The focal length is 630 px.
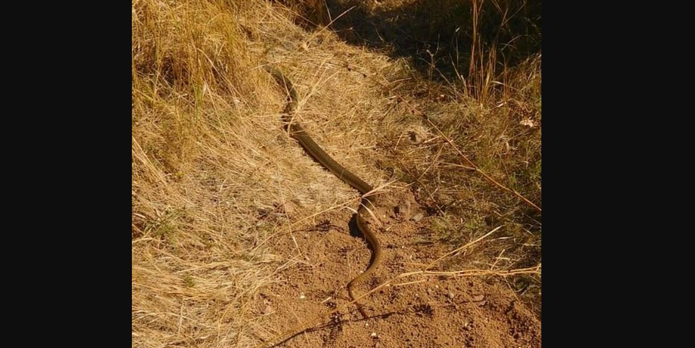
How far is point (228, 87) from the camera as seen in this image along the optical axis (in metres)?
4.68

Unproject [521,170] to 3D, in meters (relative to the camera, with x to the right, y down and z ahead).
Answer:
(1.18, -0.02, 4.27)

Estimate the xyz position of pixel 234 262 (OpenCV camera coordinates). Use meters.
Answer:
(-0.64, 0.50, 3.54)

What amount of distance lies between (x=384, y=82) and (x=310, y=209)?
5.78ft

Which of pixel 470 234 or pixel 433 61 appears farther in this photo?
pixel 433 61

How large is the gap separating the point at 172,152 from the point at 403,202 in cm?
155

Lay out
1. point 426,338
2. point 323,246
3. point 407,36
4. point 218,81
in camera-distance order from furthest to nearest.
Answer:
point 407,36
point 218,81
point 323,246
point 426,338

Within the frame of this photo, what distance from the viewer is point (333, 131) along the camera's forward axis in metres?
4.86

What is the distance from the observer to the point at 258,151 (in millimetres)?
4395

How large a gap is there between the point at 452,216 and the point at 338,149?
108 cm

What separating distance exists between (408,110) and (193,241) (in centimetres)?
219

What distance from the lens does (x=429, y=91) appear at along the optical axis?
5.20 m

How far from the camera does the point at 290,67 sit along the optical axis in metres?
5.40

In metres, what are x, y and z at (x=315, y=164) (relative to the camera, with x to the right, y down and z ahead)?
(-0.23, -0.07, 4.51)

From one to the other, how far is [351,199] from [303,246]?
23.0 inches

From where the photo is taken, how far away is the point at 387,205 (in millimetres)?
4176

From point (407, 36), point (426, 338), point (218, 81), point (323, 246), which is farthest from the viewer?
point (407, 36)

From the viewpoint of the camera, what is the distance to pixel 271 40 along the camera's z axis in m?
5.70

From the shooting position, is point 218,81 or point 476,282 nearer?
point 476,282

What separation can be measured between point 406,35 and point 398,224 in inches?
101

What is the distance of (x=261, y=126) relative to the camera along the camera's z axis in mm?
4668

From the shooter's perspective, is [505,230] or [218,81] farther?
[218,81]

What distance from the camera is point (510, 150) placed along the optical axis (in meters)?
4.46
